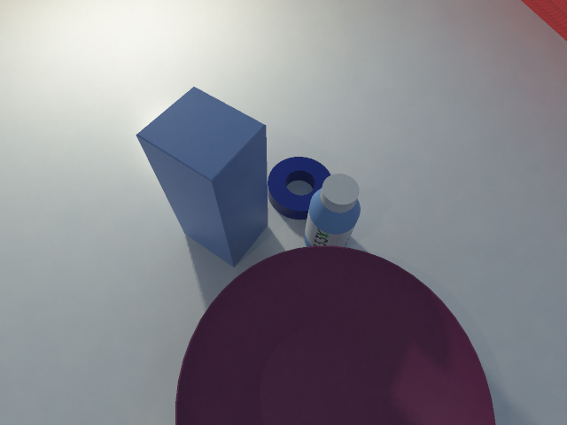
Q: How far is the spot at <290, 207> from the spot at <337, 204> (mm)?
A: 90
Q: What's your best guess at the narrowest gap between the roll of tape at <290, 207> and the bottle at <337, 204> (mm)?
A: 5
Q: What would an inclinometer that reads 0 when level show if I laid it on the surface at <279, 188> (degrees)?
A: 0
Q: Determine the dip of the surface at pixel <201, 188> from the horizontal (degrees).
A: 90
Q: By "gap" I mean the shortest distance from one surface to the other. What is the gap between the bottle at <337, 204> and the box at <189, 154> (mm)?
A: 39
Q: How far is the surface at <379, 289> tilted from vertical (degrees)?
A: 44
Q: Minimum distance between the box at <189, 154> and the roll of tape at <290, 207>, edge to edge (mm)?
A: 19
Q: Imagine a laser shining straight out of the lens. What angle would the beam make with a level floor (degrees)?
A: 61
